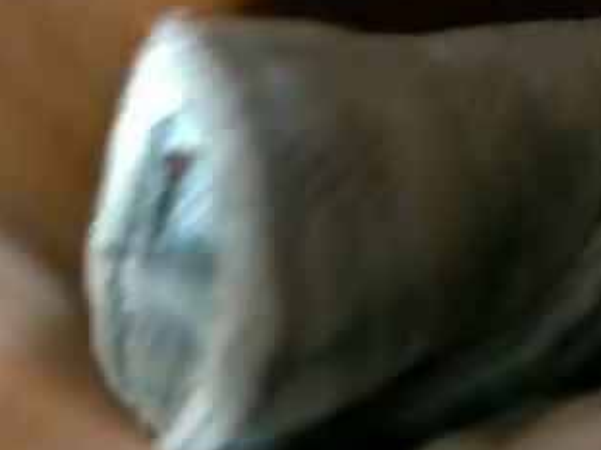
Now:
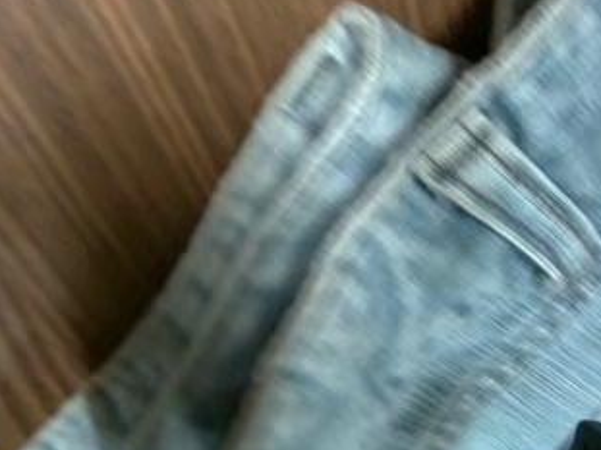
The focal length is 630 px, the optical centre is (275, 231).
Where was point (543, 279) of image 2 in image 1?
out of view
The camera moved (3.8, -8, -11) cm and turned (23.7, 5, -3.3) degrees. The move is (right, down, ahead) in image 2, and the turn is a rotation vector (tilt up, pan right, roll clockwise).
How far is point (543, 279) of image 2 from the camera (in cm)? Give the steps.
Same point in image 1: out of view, so can't triangulate
Estimated depth ≈ 13.5 cm
